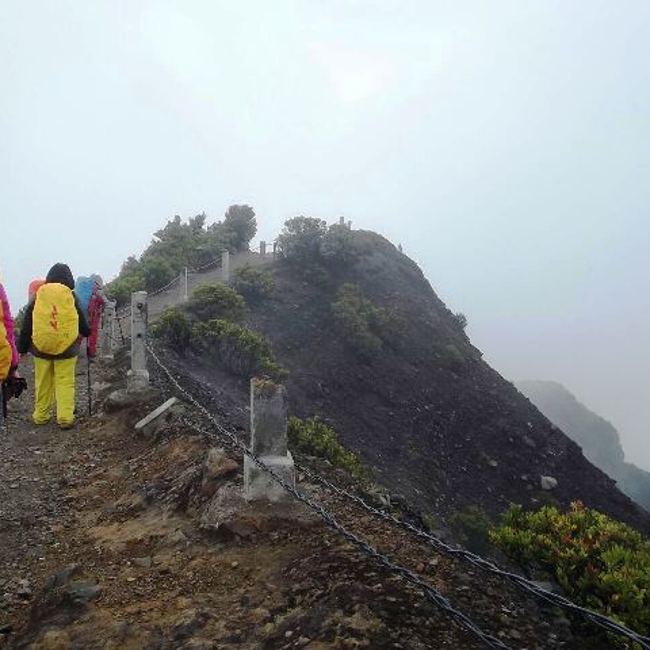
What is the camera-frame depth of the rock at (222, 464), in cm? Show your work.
Edge pixels: (203, 463), (237, 463)
Actual span across the view ≈ 24.1 cm
Span in the image = 237 - 203 = 34 px
Focal length ≈ 610 px
Distance = focal length * actual span / span in the image = 610 * 24.1 / 34 = 432.4 cm
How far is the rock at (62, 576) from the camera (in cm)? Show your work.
Edge pixels: (47, 588), (77, 564)
Actual span across the view ≈ 22.2 cm
Span in the image = sqrt((77 - 47)^2 + (588 - 564)^2) = 38 px
Distance = focal length * actual span / span in the image = 610 * 22.2 / 38 = 356.4 cm
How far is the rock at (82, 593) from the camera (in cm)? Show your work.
Edge pixels: (63, 592), (100, 592)
Actual span across the view ≈ 19.0 cm
Span in the image = 100 - 63 = 37 px
Distance = focal length * actual span / span in the image = 610 * 19.0 / 37 = 313.2 cm
